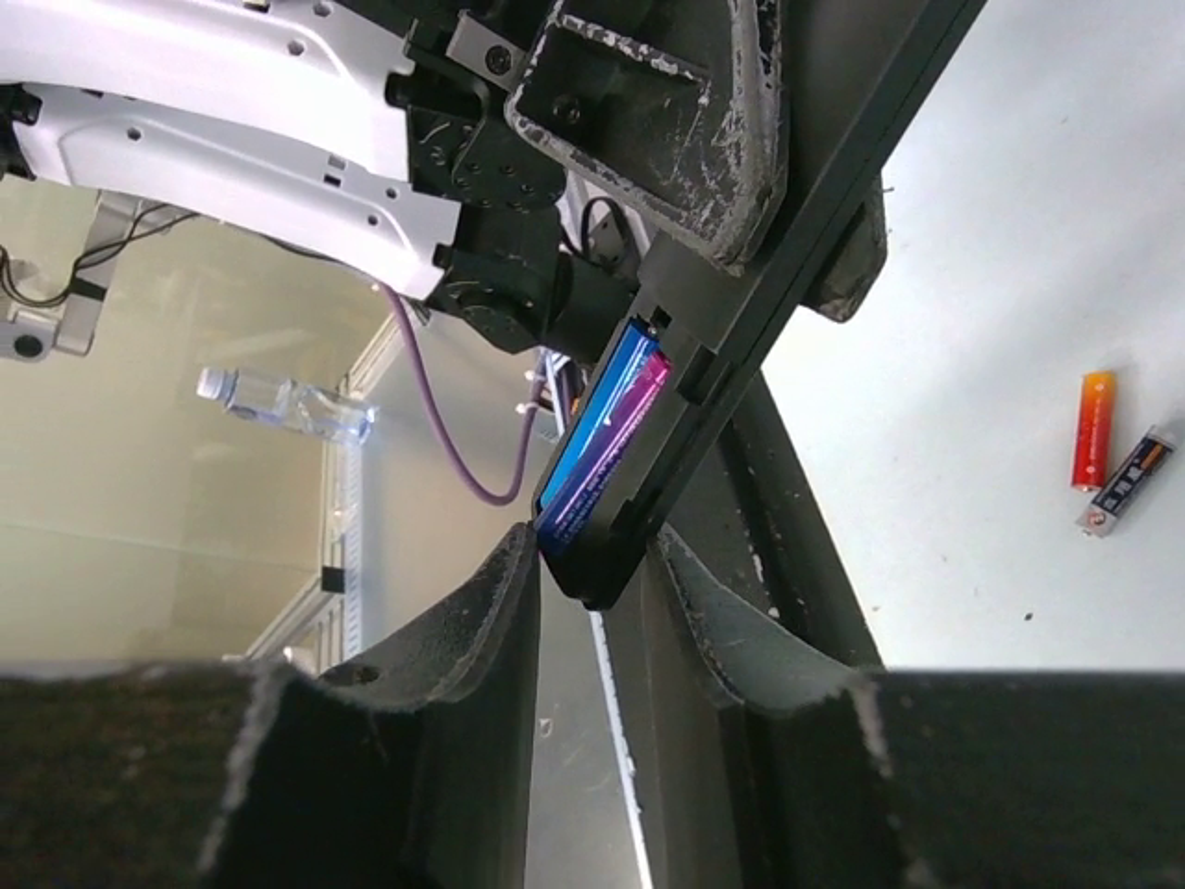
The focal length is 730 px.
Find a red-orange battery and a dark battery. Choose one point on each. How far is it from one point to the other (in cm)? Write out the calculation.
Red-orange battery: at (1097, 408), depth ≈ 25.9 cm
Dark battery: at (1154, 449), depth ≈ 24.2 cm
Gap in the image plane ≈ 1.7 cm
Depth gap = 25.9 − 24.2 = 1.7 cm
Total distance = √(gap in the image plane² + depth gap²) = √(1.7² + 1.7²) = 2.4 cm
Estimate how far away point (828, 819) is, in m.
0.033
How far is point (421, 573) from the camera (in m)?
0.663
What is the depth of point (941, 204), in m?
0.341
